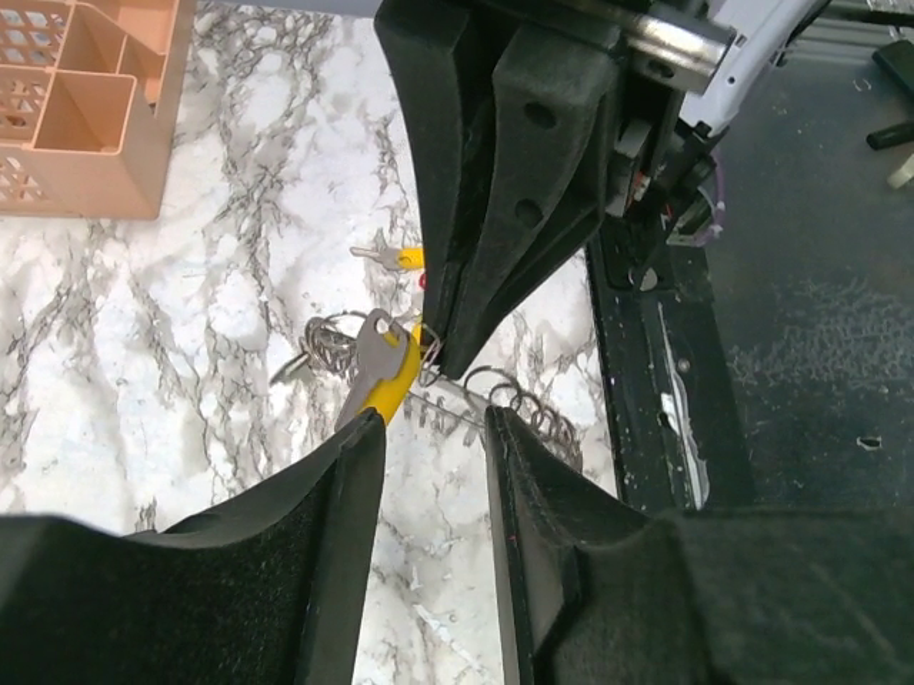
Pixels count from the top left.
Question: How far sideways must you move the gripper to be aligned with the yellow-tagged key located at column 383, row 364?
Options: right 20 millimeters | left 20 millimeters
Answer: left 20 millimeters

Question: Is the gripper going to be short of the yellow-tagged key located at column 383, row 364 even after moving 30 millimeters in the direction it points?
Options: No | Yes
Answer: Yes

